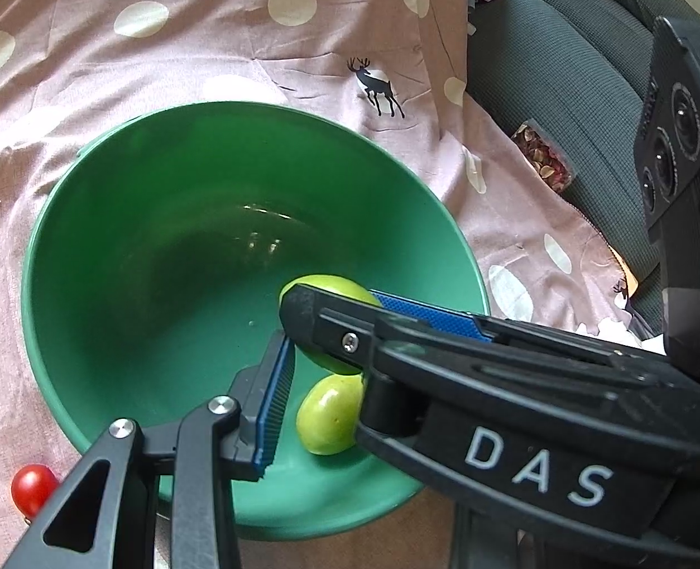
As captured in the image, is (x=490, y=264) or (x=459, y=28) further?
(x=459, y=28)

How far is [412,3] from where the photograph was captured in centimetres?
37.0

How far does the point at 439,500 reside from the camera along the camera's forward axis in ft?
0.577

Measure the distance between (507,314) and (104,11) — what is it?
0.559 meters

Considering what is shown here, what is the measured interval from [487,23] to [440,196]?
492 millimetres

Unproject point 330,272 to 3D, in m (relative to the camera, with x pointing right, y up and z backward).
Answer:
(-0.013, 0.008, -0.223)

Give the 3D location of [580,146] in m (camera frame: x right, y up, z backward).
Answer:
(0.402, 0.229, -0.458)

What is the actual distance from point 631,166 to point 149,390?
2.328 ft

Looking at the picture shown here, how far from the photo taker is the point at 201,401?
15.6 centimetres

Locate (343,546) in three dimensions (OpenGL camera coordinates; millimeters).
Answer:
(-4, -139, -141)

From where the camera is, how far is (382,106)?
1.285 feet

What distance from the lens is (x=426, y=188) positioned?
0.189 m

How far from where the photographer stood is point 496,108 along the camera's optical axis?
49.5 cm

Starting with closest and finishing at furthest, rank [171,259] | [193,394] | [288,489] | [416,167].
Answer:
[288,489] → [193,394] → [171,259] → [416,167]

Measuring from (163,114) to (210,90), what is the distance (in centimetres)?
17.3

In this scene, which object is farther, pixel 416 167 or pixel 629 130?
pixel 629 130

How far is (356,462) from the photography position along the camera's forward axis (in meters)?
0.150

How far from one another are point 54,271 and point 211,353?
0.095 meters

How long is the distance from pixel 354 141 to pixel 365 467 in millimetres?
176

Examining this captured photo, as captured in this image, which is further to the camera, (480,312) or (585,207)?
(585,207)

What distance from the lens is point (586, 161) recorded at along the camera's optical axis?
0.458m

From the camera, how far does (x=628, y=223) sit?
0.439m

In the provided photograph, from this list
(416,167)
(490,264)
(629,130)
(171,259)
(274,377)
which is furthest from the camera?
(629,130)
